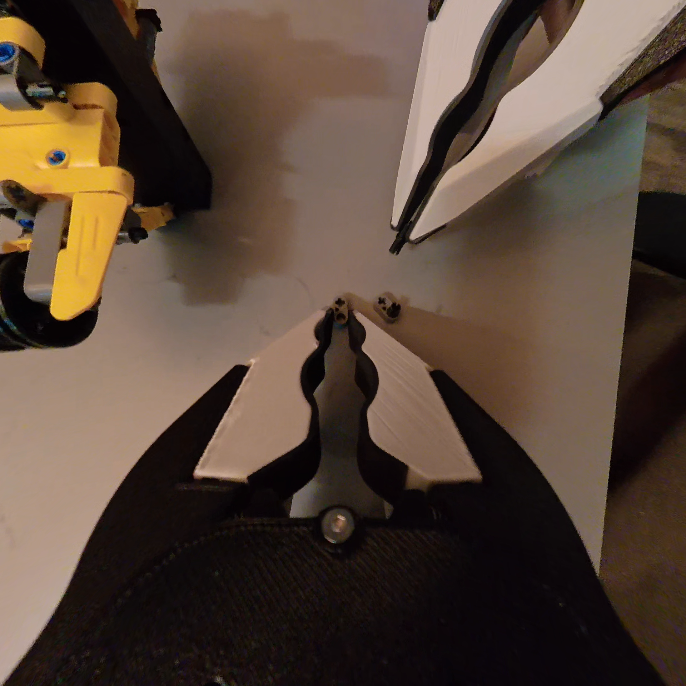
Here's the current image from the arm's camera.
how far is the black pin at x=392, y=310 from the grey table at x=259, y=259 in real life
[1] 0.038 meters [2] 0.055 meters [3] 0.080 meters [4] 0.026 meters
3
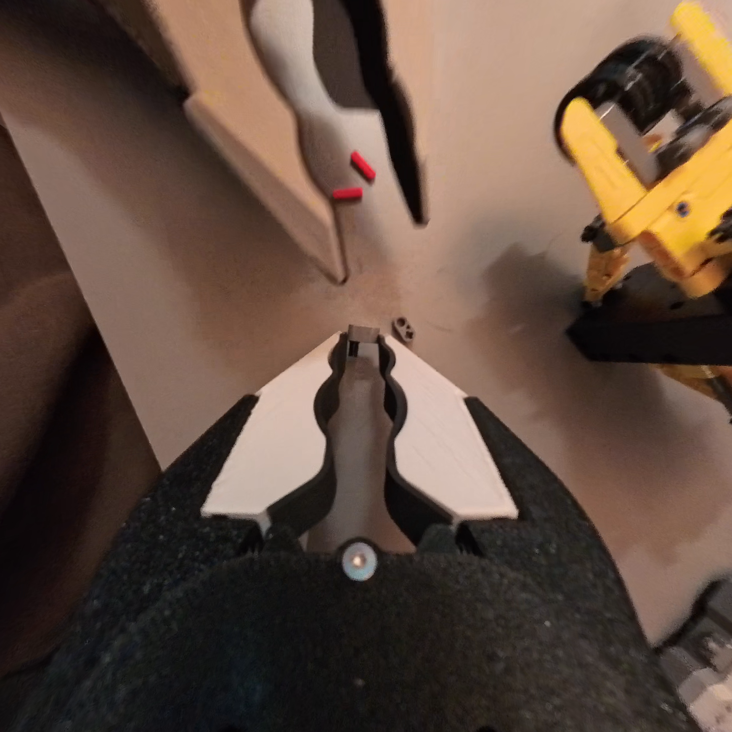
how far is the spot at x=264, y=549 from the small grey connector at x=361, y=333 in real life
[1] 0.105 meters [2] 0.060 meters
1
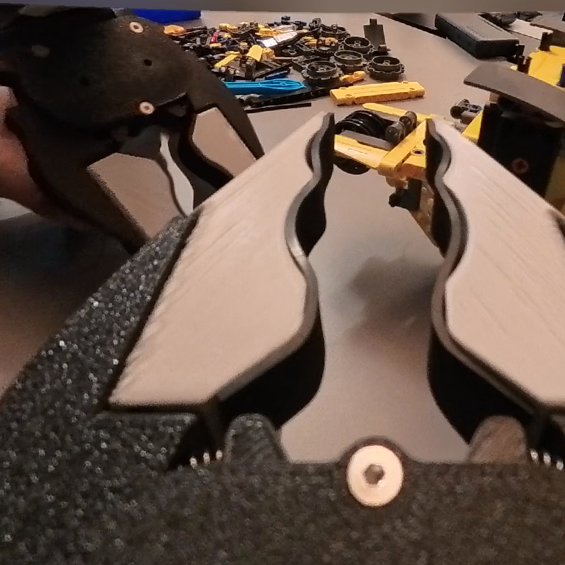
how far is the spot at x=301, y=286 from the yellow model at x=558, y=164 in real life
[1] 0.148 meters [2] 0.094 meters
1
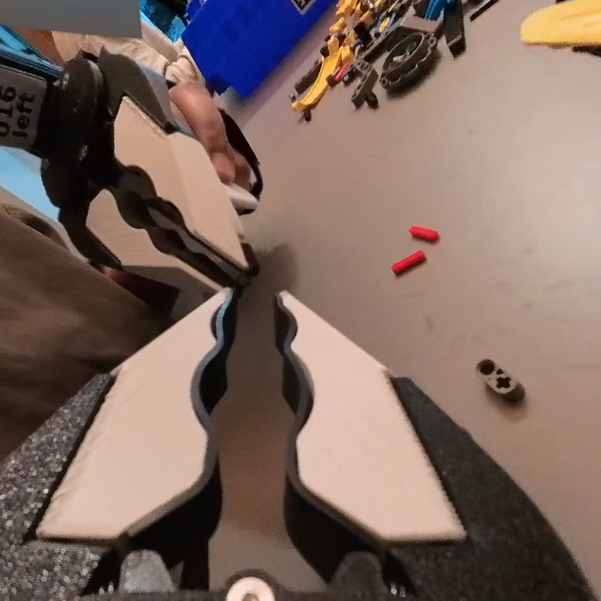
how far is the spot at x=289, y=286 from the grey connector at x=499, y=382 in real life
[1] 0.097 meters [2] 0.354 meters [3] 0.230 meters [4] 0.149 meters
4
